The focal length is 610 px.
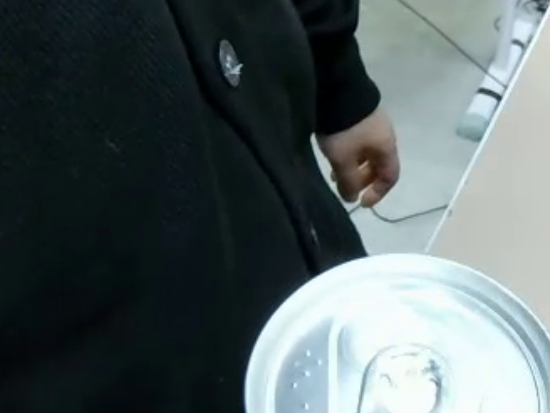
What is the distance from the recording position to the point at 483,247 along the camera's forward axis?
0.800 ft

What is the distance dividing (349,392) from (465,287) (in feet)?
0.09

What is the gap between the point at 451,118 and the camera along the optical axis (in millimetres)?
1452

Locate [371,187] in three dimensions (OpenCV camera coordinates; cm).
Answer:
(8.8, -1.8, 55.5)

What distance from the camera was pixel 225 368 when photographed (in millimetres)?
209

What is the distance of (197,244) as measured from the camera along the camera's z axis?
7.55 inches

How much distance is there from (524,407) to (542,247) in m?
0.17

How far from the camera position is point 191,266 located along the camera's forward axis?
0.628 ft

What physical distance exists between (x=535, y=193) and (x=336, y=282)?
0.597ft

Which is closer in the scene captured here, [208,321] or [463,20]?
[208,321]

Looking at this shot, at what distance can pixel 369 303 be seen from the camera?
0.10 metres

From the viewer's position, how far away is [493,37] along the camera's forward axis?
5.268 ft

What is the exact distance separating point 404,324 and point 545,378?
26mm

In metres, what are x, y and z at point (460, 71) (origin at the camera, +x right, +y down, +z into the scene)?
(0.486, -0.369, 1.552)

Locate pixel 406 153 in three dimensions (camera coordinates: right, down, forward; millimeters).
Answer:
(308, -127, 1412)

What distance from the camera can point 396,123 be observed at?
147.6cm

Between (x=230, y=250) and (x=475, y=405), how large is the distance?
0.12 meters

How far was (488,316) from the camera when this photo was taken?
100 millimetres

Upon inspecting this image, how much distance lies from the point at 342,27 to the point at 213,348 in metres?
0.31
